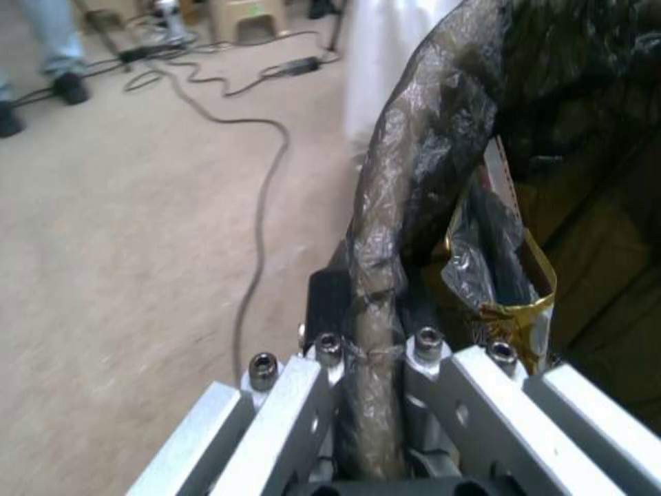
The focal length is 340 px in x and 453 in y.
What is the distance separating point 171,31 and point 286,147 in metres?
1.066

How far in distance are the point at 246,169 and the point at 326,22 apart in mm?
1234

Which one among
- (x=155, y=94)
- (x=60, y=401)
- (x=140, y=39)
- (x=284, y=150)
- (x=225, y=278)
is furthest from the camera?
(x=140, y=39)

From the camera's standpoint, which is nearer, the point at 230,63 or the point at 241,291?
the point at 241,291

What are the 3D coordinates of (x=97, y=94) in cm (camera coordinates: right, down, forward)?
(-89.8, -45.7, 129.6)

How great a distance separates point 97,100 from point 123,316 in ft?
3.154

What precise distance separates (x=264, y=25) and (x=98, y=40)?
83.1 cm

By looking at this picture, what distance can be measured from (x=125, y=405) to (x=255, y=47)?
1.426 metres

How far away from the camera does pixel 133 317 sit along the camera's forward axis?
626mm

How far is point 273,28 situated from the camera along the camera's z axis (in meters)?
1.702

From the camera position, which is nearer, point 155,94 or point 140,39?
point 155,94

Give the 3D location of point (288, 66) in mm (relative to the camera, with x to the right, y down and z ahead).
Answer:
(-173, -590, 1436)

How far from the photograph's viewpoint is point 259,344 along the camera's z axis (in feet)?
1.911

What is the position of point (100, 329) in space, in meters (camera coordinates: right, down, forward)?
(-0.416, 0.107, 0.611)

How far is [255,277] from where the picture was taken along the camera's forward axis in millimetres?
686

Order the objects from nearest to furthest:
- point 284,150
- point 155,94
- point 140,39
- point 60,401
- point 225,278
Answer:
point 60,401
point 225,278
point 284,150
point 155,94
point 140,39

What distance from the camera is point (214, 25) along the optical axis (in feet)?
5.474

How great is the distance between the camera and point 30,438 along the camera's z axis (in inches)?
19.30

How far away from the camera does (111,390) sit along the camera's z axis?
1.754 feet

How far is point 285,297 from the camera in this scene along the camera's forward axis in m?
0.649

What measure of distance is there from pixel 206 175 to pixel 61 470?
0.604 metres

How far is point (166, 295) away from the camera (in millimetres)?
658

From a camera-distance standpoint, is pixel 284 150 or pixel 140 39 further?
pixel 140 39
